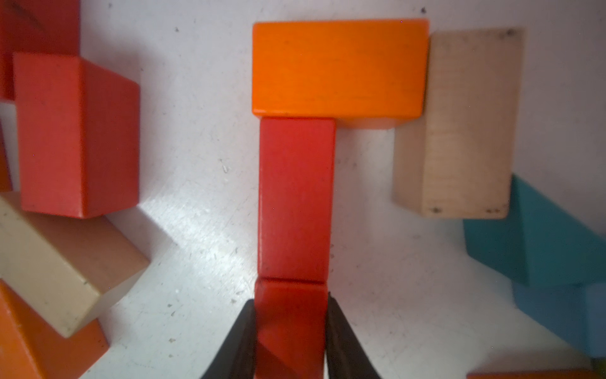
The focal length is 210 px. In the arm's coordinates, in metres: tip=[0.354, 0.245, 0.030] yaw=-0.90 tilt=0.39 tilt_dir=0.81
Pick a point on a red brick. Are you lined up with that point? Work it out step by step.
Red brick: pixel (292, 327)
Going straight down, the gripper lands at: (295, 310)
Gap right in the image ≈ 0.000 m
Gap up in the image ≈ 0.003 m
Image right, in the arm's axes = (cos(yaw), sin(yaw)) = (cos(-0.90), sin(-0.90)) = (0.622, -0.783)
Image up, in the arm's axes = (-sin(yaw), cos(yaw)) = (0.783, 0.622)
Move = gap right × image right + gap up × image up = 0.000 × (0.622, -0.783) + 0.003 × (0.783, 0.622) = (0.002, 0.002) m
New position = tip + move = (0.354, 0.245) + (0.002, 0.002) = (0.356, 0.247) m
Length of the move = √(0.002² + 0.002²) = 0.003 m
Lined up (within 0.02 m)? 0.003 < 0.02, so yes
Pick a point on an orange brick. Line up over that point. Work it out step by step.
Orange brick: pixel (337, 66)
Going straight down, the gripper lands at: (295, 310)
Gap right in the image ≈ 0.014 m
Gap up in the image ≈ 0.092 m
Image right, in the arm's axes = (cos(yaw), sin(yaw)) = (cos(-0.90), sin(-0.90)) = (0.622, -0.783)
Image up, in the arm's axes = (-sin(yaw), cos(yaw)) = (0.783, 0.622)
Move = gap right × image right + gap up × image up = 0.014 × (0.622, -0.783) + 0.092 × (0.783, 0.622) = (0.081, 0.046) m
New position = tip + move = (0.354, 0.245) + (0.081, 0.046) = (0.435, 0.291) m
Length of the move = √(0.081² + 0.046²) = 0.093 m
Already lined up (within 0.02 m)? 0.093 ≥ 0.02, so no
